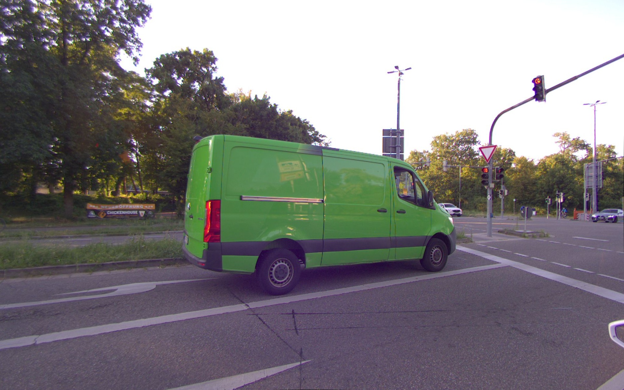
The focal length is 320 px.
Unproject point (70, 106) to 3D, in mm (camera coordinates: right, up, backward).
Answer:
(-13669, 4865, -17898)

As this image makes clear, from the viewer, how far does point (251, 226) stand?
465cm

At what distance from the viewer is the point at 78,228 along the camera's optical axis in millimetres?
14797

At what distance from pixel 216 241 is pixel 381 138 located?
3017cm

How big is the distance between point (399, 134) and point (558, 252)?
24601 mm

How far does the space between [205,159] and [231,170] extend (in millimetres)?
385

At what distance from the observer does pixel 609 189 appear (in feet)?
203

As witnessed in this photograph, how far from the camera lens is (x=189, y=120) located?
2825cm

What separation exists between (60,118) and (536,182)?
230ft

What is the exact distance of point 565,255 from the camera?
8878mm

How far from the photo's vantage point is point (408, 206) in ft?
21.0

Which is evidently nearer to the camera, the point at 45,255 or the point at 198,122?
the point at 45,255

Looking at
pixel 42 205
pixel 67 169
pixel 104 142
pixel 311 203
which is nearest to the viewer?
pixel 311 203

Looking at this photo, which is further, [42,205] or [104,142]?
[42,205]

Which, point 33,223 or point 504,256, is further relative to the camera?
point 33,223

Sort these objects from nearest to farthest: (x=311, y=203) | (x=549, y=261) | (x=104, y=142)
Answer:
(x=311, y=203) → (x=549, y=261) → (x=104, y=142)

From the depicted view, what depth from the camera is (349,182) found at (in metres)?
5.68

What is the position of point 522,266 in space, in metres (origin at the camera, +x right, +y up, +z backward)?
(4.67, -1.49, -7.17)

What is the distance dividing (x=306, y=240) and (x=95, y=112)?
59.6 feet

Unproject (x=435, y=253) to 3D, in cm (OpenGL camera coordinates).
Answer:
(259, -115, -687)

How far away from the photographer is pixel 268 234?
4.80 meters

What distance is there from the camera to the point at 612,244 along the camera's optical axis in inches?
441

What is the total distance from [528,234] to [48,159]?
27.5 m
